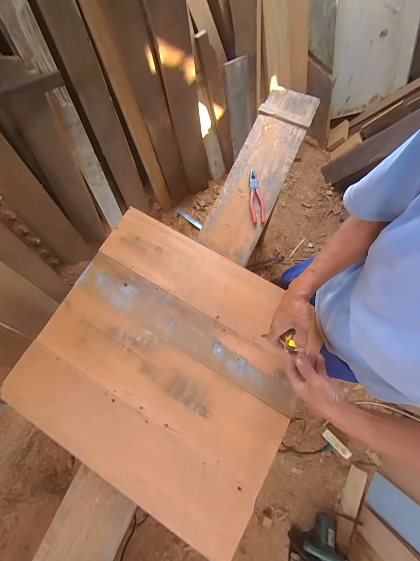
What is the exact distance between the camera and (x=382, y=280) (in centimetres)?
31.4

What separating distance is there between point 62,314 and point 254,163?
77.5 centimetres

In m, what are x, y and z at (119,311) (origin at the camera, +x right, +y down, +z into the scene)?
(-0.260, 0.088, 0.659)

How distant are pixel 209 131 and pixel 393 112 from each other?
1.000 metres

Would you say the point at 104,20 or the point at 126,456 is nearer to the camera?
the point at 126,456

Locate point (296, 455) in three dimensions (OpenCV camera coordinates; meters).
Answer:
(0.422, 0.854, 1.121)

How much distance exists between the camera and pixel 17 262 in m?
0.703

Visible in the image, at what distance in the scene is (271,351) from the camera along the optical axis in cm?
62.5

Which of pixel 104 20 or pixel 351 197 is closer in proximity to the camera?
pixel 351 197

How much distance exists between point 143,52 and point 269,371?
1027mm

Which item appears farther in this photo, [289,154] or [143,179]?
[143,179]

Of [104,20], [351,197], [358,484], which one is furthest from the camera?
[358,484]

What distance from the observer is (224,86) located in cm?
95.5

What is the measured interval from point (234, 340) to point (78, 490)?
54.7 centimetres

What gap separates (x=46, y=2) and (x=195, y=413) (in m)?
1.057

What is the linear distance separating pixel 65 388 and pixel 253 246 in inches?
26.30

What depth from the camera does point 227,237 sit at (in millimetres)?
737

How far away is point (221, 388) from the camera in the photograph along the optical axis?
1.995ft

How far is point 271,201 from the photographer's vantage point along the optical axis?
30.08 inches

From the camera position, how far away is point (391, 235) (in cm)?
30.0

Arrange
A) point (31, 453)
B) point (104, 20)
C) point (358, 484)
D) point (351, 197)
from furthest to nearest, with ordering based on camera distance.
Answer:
point (358, 484)
point (31, 453)
point (104, 20)
point (351, 197)

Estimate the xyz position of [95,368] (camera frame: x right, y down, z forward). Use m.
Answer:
(-0.315, 0.243, 0.632)

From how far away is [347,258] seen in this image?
1.346 ft
